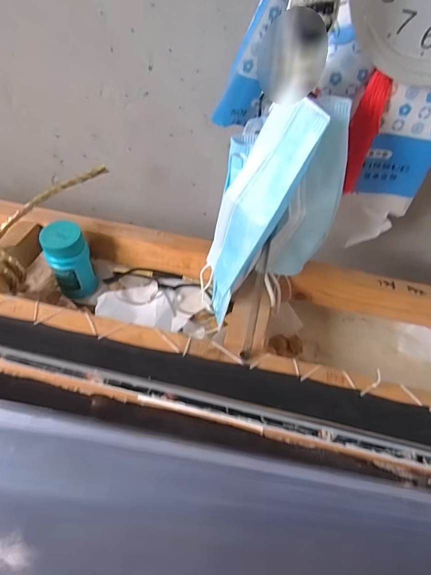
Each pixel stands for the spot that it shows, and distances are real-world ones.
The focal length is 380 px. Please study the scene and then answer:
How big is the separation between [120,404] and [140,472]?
0.224 feet

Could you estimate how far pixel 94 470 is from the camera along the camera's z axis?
1.174 feet

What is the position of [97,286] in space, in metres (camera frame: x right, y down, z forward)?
(-0.149, -0.001, 0.480)

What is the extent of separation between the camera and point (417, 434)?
1.042 feet

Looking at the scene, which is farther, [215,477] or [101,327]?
[215,477]

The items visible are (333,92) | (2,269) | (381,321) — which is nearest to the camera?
(333,92)

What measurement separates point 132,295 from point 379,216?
293 mm

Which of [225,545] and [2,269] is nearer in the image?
[225,545]

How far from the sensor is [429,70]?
307mm

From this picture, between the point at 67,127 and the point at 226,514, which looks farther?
the point at 67,127

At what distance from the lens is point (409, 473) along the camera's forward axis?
14.09 inches

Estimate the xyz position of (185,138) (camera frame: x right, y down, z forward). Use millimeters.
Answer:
(-38, -185, 472)

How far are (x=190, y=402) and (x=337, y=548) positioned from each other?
0.583ft

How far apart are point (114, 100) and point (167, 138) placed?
0.073m

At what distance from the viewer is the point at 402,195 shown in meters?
0.388

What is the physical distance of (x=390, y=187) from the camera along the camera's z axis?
15.02 inches

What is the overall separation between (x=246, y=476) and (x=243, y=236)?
0.241 metres

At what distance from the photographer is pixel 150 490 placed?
371 mm

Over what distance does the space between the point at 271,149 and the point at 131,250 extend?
0.235 metres

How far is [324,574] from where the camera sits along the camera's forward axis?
0.323 metres

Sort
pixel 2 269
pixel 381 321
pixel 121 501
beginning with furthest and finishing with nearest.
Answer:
1. pixel 381 321
2. pixel 2 269
3. pixel 121 501

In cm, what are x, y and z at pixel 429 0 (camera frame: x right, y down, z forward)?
(15.5, -20.7, 27.5)

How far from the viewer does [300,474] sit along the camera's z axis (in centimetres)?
36.6
